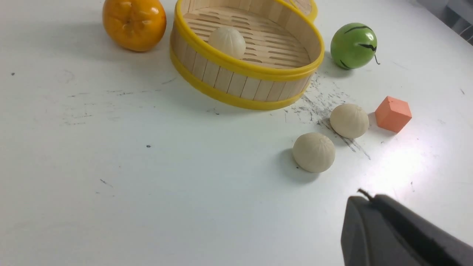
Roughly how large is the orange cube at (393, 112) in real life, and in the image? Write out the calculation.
Actual size ≈ 4.8 cm
Edges: (388, 129), (398, 99)
Apparent size = √((398 - 388)² + (129 - 99)²) = 32 px
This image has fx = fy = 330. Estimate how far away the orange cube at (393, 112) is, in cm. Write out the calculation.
Distance = focal length × actual size / apparent size = 330 × 4.8 / 32 = 49.5 cm
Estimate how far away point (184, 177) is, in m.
0.356
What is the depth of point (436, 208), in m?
0.431
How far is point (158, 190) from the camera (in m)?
0.338
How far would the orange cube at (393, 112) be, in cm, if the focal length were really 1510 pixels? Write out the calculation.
Distance = focal length × actual size / apparent size = 1510 × 4.8 / 32 = 226.5 cm
